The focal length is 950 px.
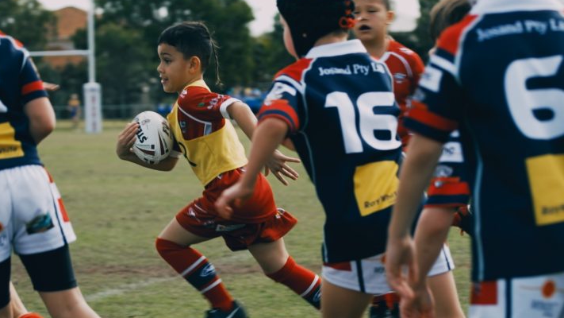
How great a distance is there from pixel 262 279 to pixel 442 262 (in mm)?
3715

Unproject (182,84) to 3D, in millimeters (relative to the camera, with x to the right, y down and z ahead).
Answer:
(-597, -447, 5732)

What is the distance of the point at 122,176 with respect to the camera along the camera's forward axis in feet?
56.9

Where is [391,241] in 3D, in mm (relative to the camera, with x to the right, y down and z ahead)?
(336, 252, 2894)

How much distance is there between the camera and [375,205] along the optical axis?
142 inches

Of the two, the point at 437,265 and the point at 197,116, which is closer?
the point at 437,265

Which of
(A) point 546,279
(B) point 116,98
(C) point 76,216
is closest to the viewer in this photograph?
(A) point 546,279

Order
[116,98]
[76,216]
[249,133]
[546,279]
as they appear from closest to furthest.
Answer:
[546,279], [249,133], [76,216], [116,98]

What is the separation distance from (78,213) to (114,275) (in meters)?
4.34

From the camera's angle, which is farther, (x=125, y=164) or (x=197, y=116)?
(x=125, y=164)

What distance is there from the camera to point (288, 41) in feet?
12.6

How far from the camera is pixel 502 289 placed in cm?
268

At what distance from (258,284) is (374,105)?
389 cm

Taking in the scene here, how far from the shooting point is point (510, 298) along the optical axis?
105 inches

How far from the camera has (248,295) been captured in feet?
22.9

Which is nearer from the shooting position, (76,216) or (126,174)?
(76,216)

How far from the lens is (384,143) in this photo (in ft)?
12.1

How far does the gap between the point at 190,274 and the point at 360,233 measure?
239 centimetres

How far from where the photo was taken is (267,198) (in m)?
5.58

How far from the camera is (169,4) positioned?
225 feet

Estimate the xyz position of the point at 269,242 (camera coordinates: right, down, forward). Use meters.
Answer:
(-0.07, 0.49, 5.61)

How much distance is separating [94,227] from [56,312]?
272 inches

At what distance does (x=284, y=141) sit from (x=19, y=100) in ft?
3.55
